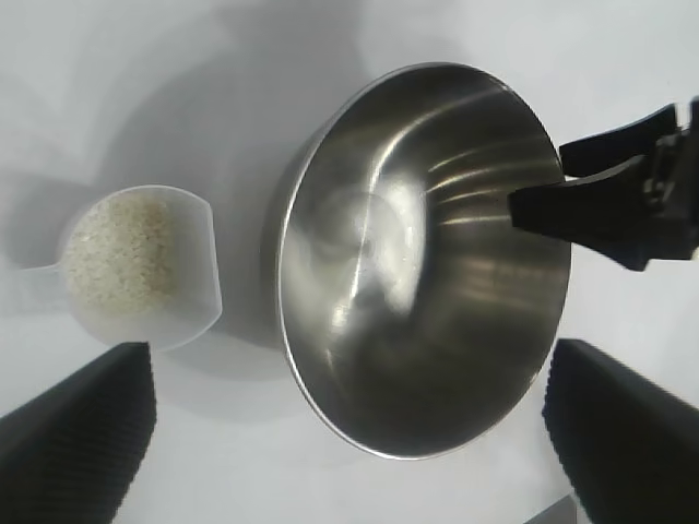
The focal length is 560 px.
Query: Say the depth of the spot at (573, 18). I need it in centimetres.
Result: 50.3 cm
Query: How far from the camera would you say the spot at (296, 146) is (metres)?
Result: 0.370 m
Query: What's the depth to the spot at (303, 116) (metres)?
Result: 0.371 m
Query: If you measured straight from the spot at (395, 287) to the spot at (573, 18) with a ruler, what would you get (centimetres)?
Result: 30.1 cm
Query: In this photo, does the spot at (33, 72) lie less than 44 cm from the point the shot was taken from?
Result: yes
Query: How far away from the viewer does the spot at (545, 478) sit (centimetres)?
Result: 54.6 cm
